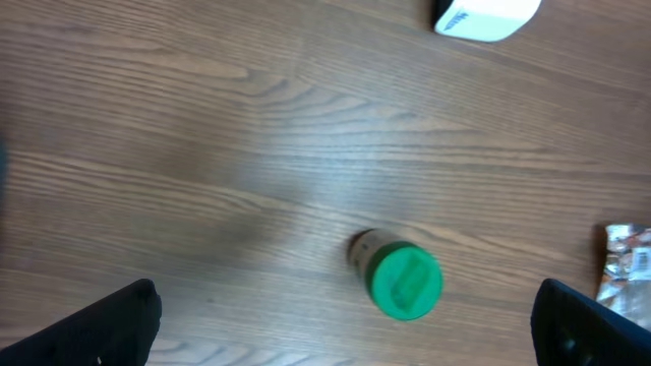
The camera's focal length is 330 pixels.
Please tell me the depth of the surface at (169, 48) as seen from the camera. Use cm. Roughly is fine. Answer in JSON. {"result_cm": 32}
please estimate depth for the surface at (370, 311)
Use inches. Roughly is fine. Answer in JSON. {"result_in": 15}
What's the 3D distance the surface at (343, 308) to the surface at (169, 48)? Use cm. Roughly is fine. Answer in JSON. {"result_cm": 32}
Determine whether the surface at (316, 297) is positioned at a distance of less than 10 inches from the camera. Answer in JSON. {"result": false}
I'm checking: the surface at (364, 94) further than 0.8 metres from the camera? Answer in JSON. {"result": false}
